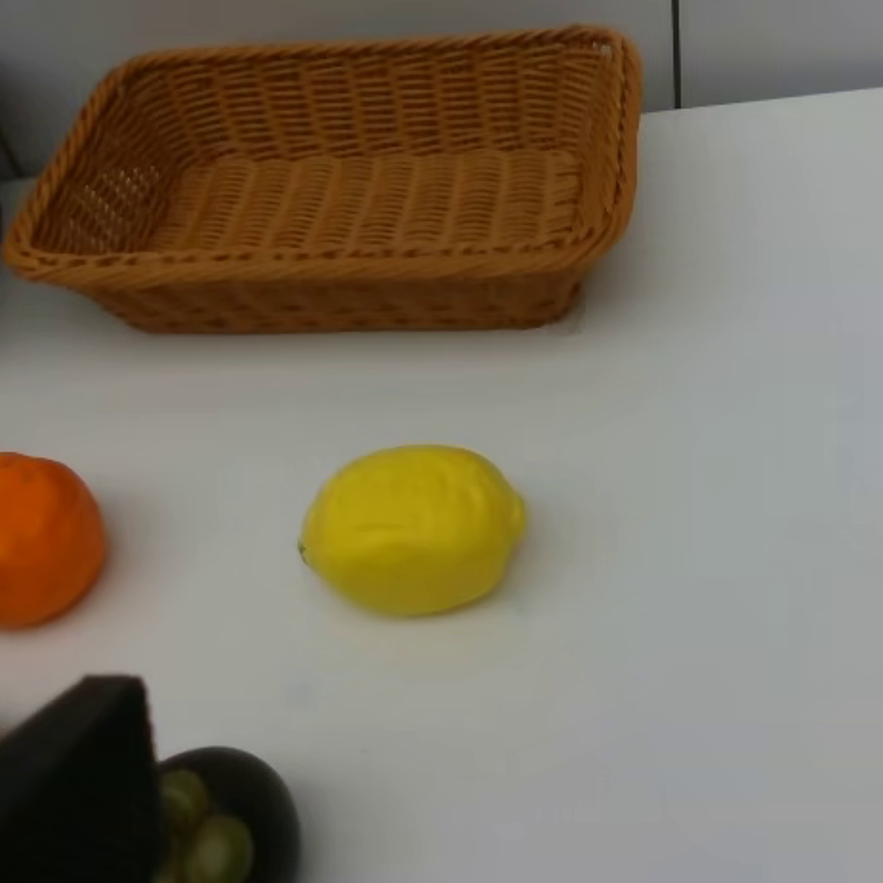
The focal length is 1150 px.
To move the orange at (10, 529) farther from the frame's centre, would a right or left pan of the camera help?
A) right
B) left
A
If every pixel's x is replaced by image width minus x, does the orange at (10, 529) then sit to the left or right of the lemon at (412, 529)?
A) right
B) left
A
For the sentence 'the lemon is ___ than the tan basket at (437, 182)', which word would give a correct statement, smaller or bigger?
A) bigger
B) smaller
B
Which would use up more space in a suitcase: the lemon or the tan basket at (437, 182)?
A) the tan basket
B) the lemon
A
